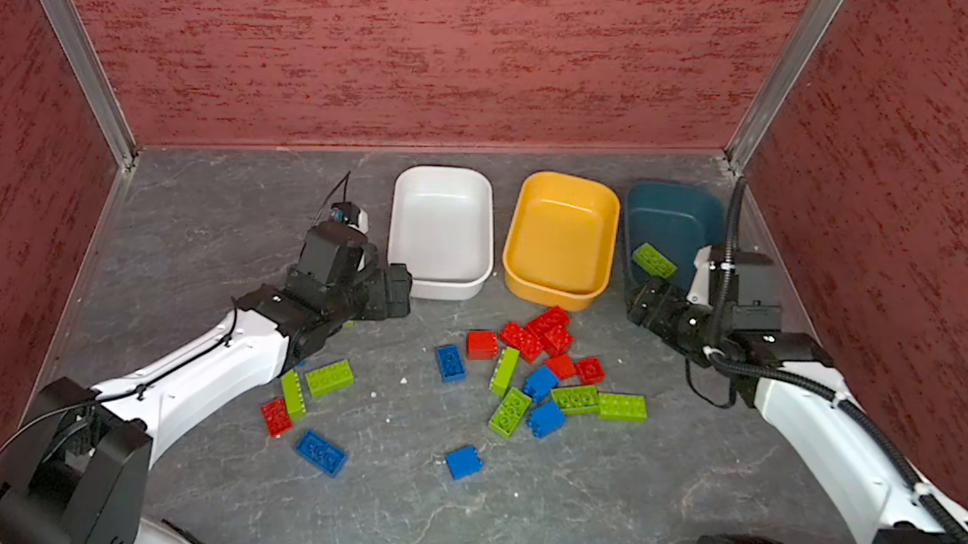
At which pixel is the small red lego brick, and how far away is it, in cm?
(275, 415), 89.1 cm
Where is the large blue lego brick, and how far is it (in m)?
(322, 454), 0.859 m
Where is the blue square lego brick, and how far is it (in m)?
(464, 462), 0.870 m
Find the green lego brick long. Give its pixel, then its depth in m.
(322, 382), 0.923 m
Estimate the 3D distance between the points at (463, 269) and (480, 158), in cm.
27.1
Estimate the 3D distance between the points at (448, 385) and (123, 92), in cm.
78.4
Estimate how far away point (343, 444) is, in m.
0.882
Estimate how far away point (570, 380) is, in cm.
94.2
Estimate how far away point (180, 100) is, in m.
1.189
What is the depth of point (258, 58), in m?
1.106
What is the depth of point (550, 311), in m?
0.992
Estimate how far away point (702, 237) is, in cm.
111.9
